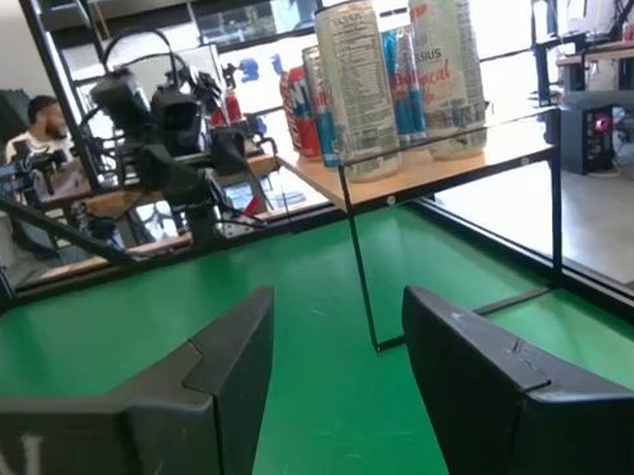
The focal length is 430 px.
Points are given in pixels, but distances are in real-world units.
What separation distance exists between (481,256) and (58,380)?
21.56 inches

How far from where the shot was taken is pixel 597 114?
306.9cm

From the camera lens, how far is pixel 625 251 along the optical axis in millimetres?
2108

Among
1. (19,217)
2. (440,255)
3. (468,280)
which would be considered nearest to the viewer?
(468,280)

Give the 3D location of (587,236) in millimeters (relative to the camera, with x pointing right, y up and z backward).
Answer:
(1470, 3, -2342)

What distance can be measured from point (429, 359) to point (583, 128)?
3625mm

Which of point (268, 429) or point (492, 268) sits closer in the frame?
point (268, 429)

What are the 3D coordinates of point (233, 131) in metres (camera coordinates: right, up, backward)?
(-0.121, 0.154, -0.619)

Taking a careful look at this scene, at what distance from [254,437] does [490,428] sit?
45 mm

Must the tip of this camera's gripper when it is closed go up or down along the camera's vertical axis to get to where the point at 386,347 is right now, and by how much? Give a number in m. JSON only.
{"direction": "down", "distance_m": 0.089}

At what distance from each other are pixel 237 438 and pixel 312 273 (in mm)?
564

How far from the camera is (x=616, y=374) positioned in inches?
12.80

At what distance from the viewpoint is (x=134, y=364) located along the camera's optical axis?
499 millimetres

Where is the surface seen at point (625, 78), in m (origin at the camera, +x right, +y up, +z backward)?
(2.310, 1.193, -3.221)

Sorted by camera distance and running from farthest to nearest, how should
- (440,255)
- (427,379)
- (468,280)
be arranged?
(440,255) > (468,280) > (427,379)

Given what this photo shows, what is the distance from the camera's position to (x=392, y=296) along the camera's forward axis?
51.8cm

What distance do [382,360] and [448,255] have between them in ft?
0.78

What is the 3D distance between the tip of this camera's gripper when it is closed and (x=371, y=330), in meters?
0.32

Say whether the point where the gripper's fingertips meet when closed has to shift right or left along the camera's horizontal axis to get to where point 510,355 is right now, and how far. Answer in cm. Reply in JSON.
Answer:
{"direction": "right", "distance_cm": 2.2}

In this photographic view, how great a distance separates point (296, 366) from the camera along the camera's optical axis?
429 millimetres

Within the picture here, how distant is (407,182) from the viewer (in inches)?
15.11

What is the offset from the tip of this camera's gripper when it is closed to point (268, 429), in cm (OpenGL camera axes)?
(-4.9, -14.1, -24.6)

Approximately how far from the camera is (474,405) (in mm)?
71

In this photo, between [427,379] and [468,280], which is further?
[468,280]

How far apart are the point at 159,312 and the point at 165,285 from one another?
105 millimetres

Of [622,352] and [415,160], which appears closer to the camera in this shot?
[622,352]

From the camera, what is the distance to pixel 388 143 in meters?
0.42
